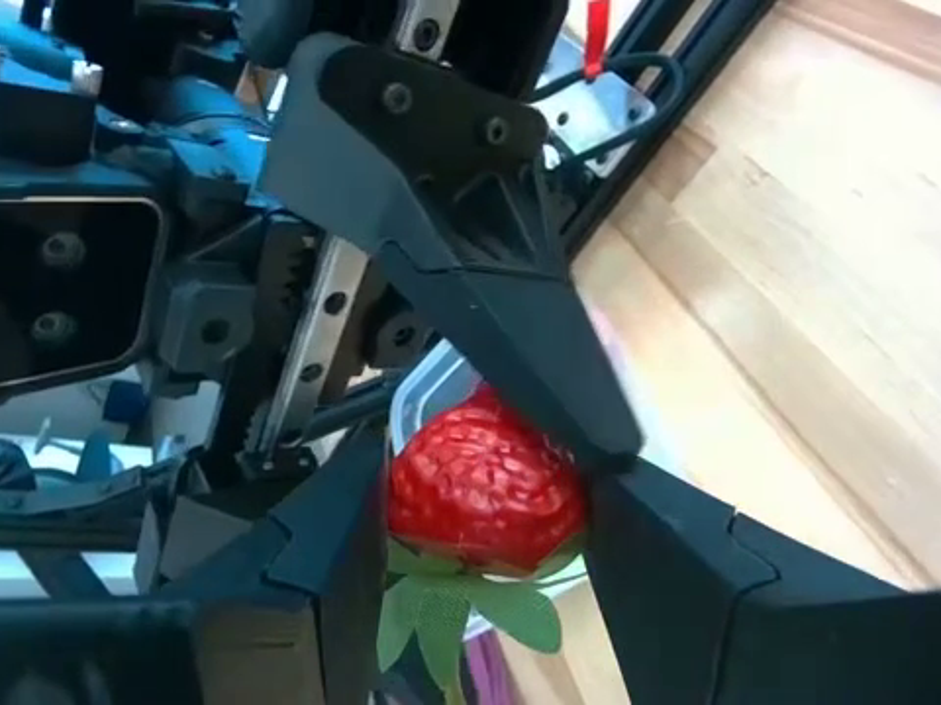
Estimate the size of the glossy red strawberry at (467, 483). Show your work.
True span ≈ 2.6 cm
Endpoints: (414, 439), (551, 553)
Span in pixels = √((551 − 414)² + (553 − 439)²) = 178 px
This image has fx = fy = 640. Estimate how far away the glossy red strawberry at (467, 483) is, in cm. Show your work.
Depth = focal length × true span / span in pixels = 640 × 2.6 / 178 = 9.3 cm
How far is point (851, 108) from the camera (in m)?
0.294
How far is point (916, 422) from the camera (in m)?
0.251
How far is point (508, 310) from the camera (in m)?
0.095
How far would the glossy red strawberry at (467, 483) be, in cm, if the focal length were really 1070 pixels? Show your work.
Depth = focal length × true span / span in pixels = 1070 × 2.6 / 178 = 15.6 cm
